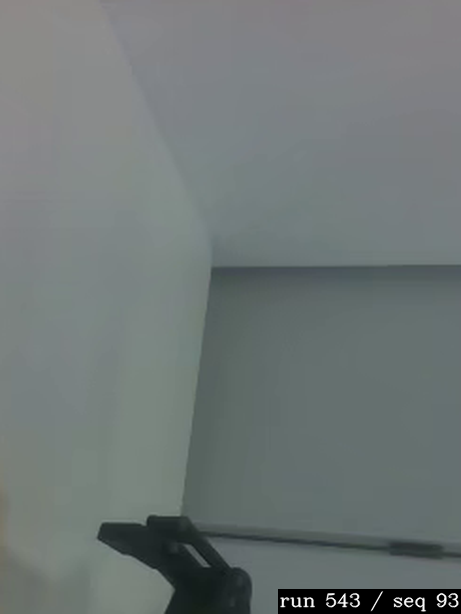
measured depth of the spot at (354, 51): 75.8 cm
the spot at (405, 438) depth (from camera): 96.5 cm
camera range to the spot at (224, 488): 98.7 cm
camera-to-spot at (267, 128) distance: 85.4 cm
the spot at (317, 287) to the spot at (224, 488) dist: 20.1 cm
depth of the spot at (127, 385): 81.4 cm
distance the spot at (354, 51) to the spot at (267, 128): 11.5 cm
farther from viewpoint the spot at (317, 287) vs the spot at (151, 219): The spot at (317, 287)
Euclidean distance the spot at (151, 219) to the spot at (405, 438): 29.1 cm
